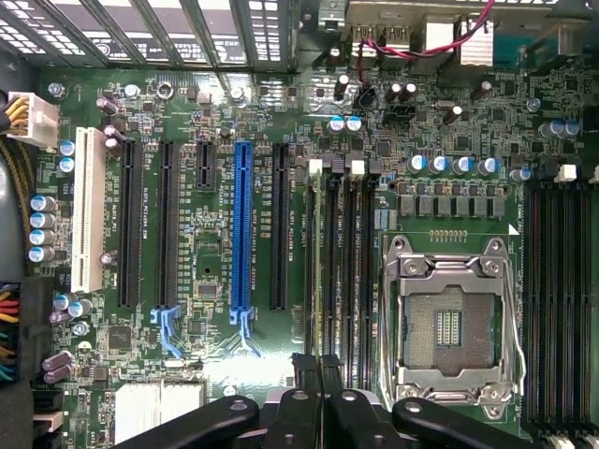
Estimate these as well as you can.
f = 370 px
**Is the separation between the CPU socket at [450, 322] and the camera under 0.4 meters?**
yes

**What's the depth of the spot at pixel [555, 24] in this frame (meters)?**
The spot at pixel [555, 24] sits about 0.189 meters away.

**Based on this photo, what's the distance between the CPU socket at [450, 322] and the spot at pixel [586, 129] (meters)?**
About 0.140 meters, straight-line.

